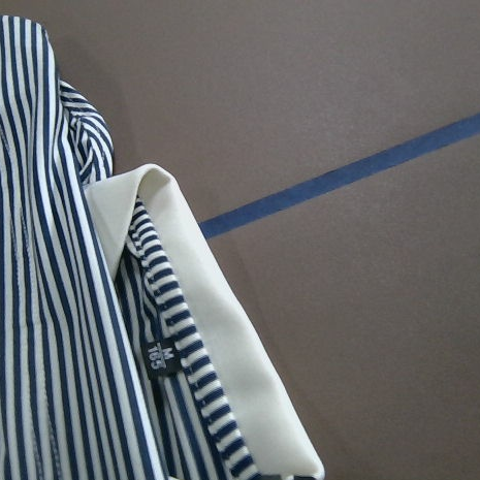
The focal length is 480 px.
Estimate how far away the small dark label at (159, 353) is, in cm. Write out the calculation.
Actual span ≈ 1.4 cm
Edge pixels: (157, 340), (165, 375)
Span in pixels = √((165 - 157)² + (375 - 340)²) = 36 px
Depth = focal length × actual span / span in pixels = 480 × 1.4 / 36 = 18.7 cm
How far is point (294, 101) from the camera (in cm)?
24.8
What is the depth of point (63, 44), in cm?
31.4
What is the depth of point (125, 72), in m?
0.29
